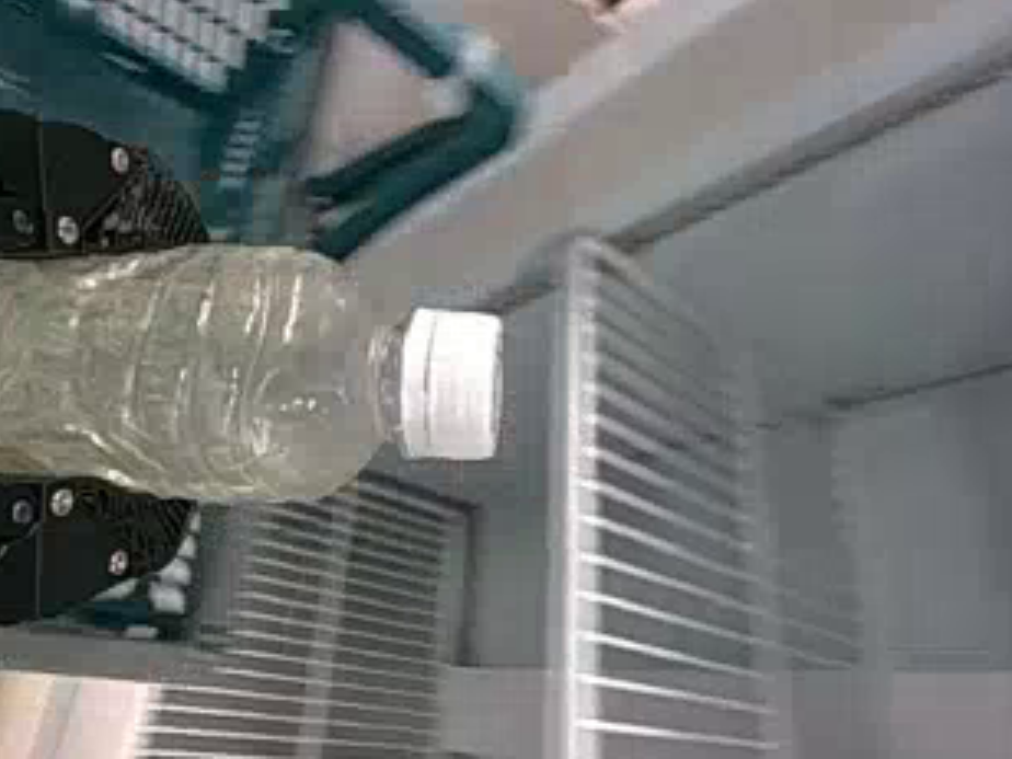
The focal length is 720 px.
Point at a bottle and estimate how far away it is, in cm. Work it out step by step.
Pixel: (188, 372)
Endpoints: (169, 251), (169, 494)
Apparent size = 494 - 251 = 243 px
Actual size ≈ 4.9 cm
Depth = focal length × actual size / apparent size = 720 × 4.9 / 243 = 14.5 cm
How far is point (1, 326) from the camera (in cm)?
13.4
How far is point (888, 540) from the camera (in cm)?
53.1
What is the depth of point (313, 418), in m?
0.136
